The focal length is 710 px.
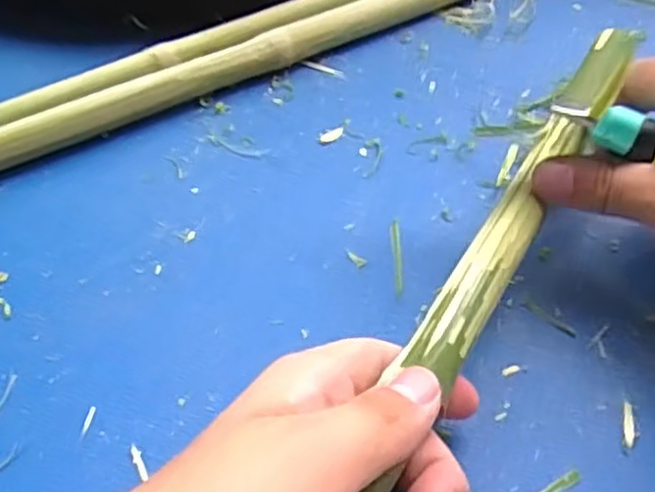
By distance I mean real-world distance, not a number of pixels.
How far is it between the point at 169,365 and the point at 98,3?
248 millimetres

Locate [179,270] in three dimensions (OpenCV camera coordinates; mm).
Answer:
(-67, 11, 319)

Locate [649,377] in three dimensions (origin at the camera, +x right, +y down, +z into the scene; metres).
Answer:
(0.124, 0.051, 0.283)

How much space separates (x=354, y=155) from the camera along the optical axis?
364 mm

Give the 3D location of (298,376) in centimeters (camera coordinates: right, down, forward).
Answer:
(-0.9, 3.9, 21.2)

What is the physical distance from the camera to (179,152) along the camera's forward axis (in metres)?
0.366

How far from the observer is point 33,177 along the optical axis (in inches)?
13.96

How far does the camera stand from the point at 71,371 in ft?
0.940

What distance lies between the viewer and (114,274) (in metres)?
0.316

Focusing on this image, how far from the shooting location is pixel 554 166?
287 millimetres

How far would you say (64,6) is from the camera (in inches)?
16.33

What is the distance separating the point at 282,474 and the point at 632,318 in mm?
189

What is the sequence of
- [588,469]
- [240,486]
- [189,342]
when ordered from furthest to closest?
1. [189,342]
2. [588,469]
3. [240,486]

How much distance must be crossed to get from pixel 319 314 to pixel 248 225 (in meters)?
0.062

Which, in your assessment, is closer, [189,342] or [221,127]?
[189,342]

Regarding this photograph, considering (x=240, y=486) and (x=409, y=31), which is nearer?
(x=240, y=486)

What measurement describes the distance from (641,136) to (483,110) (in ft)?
0.393

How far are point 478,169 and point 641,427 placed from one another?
0.143 meters

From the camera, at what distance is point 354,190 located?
0.350m

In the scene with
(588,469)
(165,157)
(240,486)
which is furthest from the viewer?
(165,157)

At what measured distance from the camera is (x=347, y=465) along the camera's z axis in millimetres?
183

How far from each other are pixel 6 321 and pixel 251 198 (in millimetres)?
127

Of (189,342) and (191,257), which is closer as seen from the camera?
(189,342)
